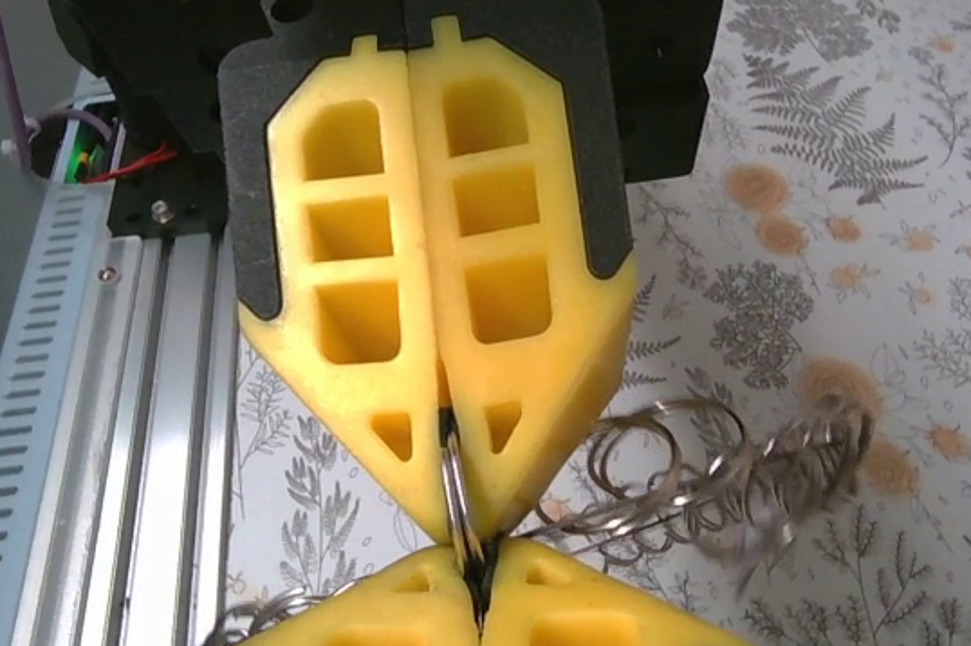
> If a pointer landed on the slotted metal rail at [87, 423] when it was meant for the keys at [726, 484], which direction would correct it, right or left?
right
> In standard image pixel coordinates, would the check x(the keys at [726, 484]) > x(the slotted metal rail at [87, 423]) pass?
yes
